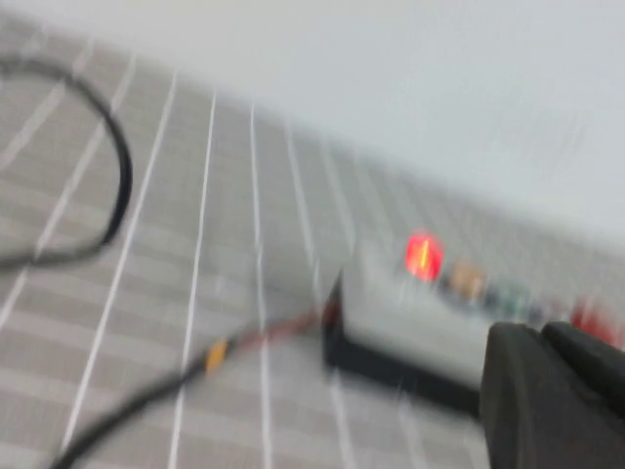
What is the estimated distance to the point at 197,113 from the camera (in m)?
0.695

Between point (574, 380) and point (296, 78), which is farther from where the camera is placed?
point (296, 78)

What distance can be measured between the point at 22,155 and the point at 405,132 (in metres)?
0.452

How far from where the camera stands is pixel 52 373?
301 mm

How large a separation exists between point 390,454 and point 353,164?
0.476 meters

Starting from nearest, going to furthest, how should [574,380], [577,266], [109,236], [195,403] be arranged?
[574,380] < [195,403] < [109,236] < [577,266]

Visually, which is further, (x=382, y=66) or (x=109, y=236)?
(x=382, y=66)

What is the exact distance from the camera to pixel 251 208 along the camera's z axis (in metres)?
0.548

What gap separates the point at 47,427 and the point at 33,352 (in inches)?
1.94

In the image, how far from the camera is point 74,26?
667 millimetres

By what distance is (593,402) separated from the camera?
88 mm

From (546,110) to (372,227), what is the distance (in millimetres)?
294

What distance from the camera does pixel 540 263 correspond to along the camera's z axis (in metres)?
0.746

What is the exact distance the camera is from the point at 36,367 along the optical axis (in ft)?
0.984

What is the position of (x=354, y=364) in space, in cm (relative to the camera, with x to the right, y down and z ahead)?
(3.1, 7.8, 37.5)

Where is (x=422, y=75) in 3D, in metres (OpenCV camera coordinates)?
(0.139, -0.199, 0.710)

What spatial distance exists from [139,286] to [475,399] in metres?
0.230

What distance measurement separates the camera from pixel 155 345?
1.138 ft

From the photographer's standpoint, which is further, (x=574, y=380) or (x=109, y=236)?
(x=109, y=236)

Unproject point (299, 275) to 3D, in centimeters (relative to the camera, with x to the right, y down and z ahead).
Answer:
(-0.6, 2.7, 47.9)

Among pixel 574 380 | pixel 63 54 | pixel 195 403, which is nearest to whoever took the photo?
pixel 574 380

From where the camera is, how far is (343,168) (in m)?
0.738

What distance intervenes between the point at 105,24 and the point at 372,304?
49.7 centimetres
